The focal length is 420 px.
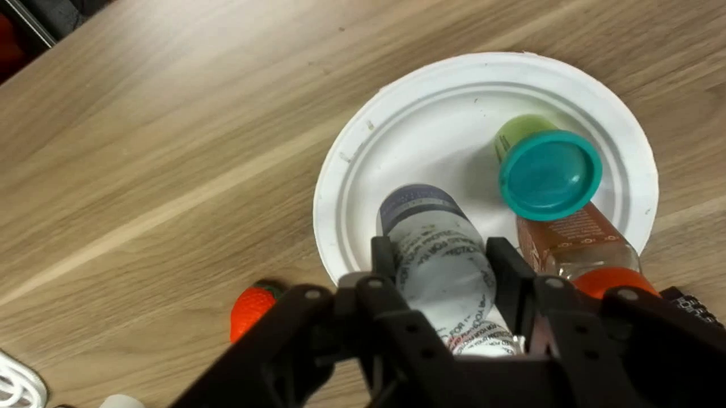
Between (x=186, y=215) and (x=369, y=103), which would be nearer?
(x=369, y=103)

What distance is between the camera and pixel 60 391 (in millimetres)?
418

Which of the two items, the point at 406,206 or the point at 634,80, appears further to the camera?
the point at 634,80

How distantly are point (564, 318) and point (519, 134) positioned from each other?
0.15 m

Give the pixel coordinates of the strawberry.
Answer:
[250,312]

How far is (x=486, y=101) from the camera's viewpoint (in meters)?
0.25

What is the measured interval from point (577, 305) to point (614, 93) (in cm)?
18.9

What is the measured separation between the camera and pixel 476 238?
16.7 cm

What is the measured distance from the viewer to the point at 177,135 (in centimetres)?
28.1

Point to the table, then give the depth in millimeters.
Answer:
(182, 187), 299 millimeters

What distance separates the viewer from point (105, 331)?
1.224 feet

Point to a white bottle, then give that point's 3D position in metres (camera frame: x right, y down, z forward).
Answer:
(434,230), at (0.027, 0.009, 0.162)

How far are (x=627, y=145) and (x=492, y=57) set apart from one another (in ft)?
0.32

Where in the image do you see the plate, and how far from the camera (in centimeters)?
[338, 170], 26.1 centimeters

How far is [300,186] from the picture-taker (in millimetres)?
292

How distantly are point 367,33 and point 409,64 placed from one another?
31 mm

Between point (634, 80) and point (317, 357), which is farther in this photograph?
point (634, 80)

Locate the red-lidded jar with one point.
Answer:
(583, 246)

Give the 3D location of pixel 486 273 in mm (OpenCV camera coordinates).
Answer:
(45, 25, 154)

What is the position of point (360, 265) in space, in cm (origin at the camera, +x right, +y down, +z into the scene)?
(-0.4, 4.3, 30.5)

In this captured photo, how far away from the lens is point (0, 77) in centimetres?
113.7

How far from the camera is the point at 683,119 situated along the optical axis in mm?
254

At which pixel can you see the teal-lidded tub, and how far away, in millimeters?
[549,174], 221 millimeters
